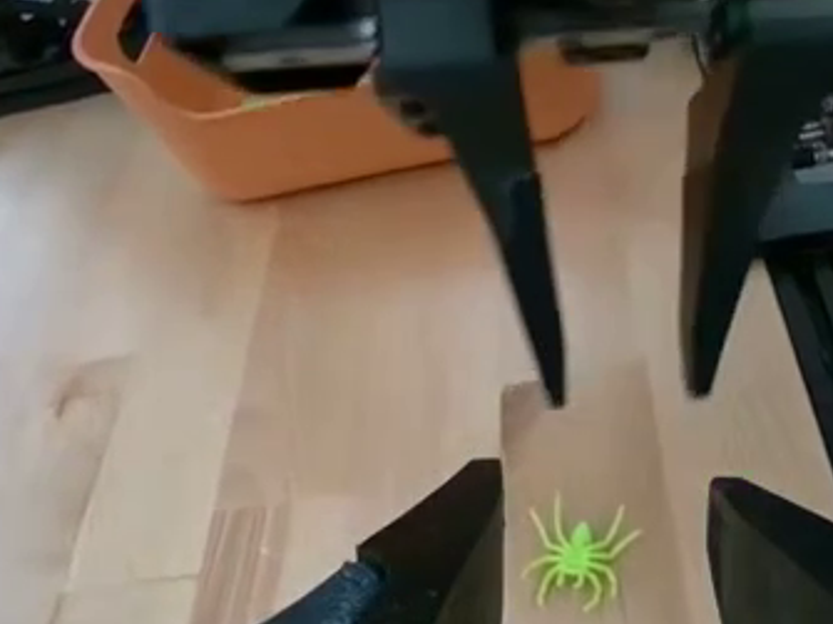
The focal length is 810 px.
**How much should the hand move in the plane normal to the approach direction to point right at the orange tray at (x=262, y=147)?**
Move 4.6 inches left and 1.1 inches up.

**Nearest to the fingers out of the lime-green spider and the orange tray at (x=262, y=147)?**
The lime-green spider sits closer.

